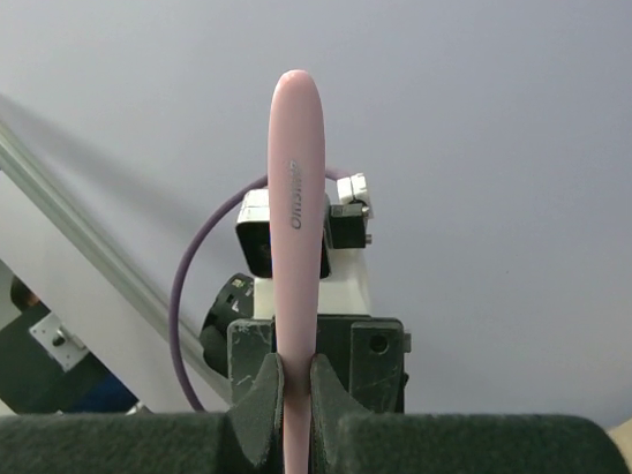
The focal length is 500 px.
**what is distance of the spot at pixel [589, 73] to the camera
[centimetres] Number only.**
52.8

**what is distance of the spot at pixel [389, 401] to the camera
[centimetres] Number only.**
21.1

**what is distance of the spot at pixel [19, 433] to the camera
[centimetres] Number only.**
3.4

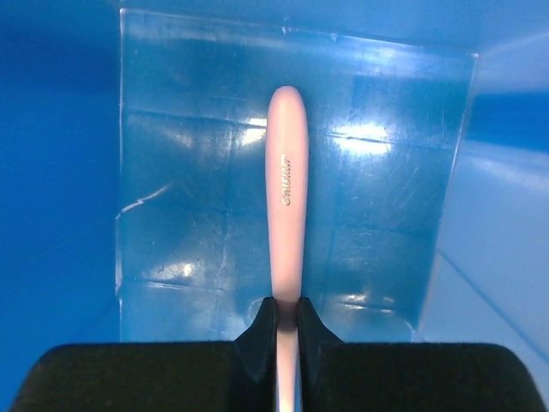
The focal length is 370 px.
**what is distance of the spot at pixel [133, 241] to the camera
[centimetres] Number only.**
15.0

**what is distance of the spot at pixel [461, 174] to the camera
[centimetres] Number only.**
13.1

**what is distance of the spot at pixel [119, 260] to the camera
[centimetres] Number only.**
15.2

